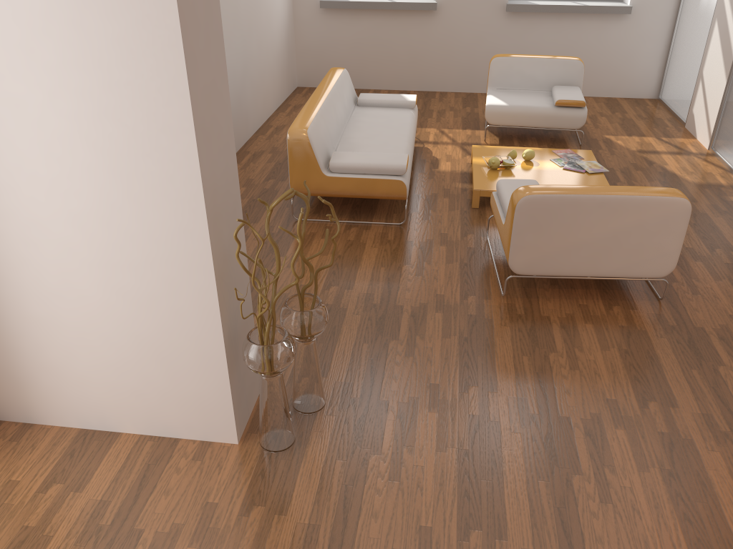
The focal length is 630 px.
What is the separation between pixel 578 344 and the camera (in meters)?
3.25

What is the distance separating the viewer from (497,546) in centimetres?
222

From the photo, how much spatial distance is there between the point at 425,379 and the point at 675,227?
1.57 metres

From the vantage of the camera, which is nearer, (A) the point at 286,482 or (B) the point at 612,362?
(A) the point at 286,482

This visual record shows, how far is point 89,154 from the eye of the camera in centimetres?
206

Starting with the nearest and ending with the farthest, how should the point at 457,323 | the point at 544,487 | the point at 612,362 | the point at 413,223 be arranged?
the point at 544,487, the point at 612,362, the point at 457,323, the point at 413,223

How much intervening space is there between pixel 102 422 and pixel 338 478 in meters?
1.04

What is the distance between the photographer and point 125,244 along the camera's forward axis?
222 centimetres

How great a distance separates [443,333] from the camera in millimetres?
3328

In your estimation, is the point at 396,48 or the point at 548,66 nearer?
the point at 548,66

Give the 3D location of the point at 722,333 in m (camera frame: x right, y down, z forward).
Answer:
(1.87, 0.31, 3.33)

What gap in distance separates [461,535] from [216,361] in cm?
110

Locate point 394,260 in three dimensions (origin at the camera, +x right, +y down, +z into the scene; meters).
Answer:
(0.17, -0.09, 4.01)

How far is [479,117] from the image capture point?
22.1ft

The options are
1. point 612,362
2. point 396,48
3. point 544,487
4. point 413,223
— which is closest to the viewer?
point 544,487

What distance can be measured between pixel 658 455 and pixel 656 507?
0.92 ft

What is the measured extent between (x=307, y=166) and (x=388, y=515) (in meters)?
2.59

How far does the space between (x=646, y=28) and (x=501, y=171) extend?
3503mm

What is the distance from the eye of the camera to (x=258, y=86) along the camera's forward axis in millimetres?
6298

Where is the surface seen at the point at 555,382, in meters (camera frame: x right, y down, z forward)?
(0.89, 0.51, 2.98)

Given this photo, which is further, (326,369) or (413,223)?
(413,223)

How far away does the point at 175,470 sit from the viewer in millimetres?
2519

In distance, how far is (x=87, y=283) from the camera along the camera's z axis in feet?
7.63
